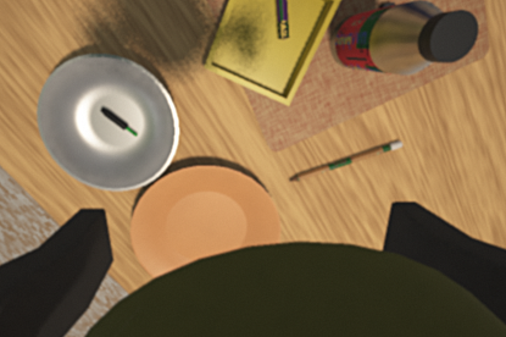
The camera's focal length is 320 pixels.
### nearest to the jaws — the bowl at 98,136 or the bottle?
The bottle.

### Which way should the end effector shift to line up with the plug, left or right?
Left.

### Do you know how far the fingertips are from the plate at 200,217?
0.288 metres.

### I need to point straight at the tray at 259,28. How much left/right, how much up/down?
Right: 0.030 metres, then up: 0.089 metres.

